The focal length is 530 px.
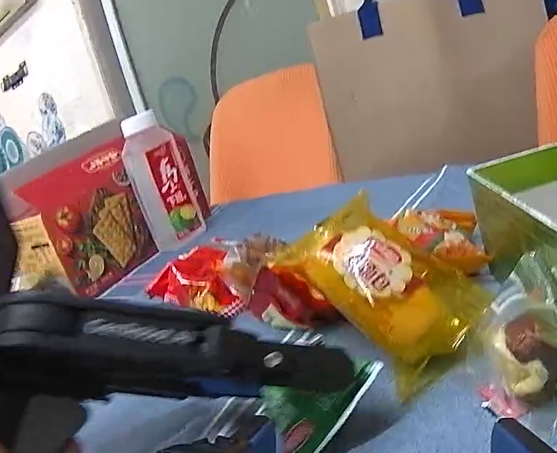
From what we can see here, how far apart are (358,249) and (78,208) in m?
0.385

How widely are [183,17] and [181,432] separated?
1.340 m

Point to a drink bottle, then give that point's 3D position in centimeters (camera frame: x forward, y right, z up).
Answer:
(166, 188), at (58.6, -12.6, 4.3)

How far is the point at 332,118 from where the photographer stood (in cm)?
94.5

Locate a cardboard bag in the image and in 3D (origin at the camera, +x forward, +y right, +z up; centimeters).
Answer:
(433,81), at (83.1, 24.6, 24.4)

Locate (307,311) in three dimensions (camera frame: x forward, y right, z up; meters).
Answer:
(0.304, 0.016, -0.049)

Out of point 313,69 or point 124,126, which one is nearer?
point 124,126

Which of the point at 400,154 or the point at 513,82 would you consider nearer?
the point at 513,82

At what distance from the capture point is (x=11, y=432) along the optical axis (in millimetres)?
174

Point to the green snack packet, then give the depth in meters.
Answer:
(323, 421), 0.195 meters

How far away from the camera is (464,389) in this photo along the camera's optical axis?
0.219 metres

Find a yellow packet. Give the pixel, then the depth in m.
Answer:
[383,289], 0.241 m

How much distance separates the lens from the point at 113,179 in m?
0.579

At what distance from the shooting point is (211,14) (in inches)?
52.88

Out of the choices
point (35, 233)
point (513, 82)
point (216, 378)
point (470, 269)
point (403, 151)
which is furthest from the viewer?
point (403, 151)

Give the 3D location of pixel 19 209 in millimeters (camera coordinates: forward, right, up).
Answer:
(526, -281, 26)

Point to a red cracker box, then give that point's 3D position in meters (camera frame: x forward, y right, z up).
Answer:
(91, 221), at (0.551, -0.203, 0.010)

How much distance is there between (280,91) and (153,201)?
570 mm

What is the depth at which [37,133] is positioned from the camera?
200.4cm

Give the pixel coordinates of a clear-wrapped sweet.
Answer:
(526, 360)

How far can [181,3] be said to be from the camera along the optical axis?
4.510 feet

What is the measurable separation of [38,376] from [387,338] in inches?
6.01

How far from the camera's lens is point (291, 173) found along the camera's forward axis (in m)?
1.054
